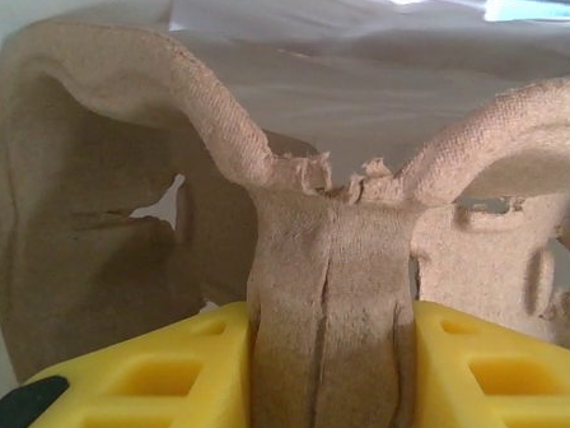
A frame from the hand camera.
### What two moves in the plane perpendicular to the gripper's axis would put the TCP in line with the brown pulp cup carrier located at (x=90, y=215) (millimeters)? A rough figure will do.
left: 59 mm, then up: 2 mm

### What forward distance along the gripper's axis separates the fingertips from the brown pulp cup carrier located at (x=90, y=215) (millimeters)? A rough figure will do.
31 mm

